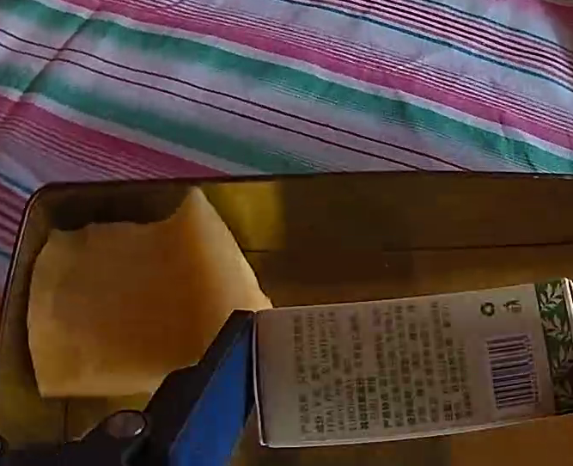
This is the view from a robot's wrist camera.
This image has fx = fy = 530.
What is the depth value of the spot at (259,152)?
23 cm
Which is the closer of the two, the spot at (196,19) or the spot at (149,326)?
The spot at (149,326)
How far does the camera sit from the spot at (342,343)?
11 cm
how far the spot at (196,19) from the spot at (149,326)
18 cm
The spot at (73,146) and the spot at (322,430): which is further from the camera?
The spot at (73,146)
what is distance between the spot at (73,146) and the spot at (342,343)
18 cm
